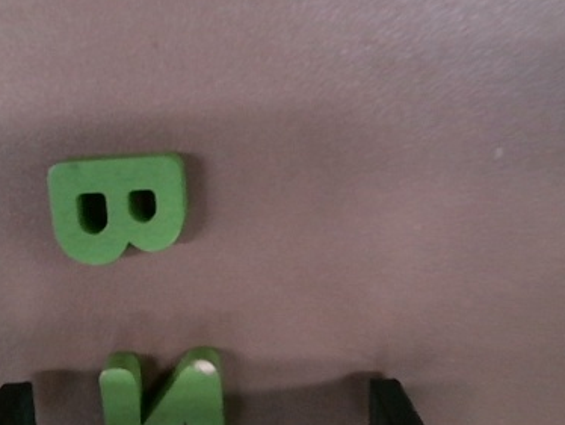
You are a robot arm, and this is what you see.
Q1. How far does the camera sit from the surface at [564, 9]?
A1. 5.4 in

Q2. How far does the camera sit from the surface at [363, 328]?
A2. 5.9 in

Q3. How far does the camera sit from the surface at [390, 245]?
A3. 5.7 in

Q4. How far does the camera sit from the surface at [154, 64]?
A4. 5.3 in

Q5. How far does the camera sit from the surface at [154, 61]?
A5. 5.3 in

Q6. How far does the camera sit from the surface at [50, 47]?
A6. 5.2 in

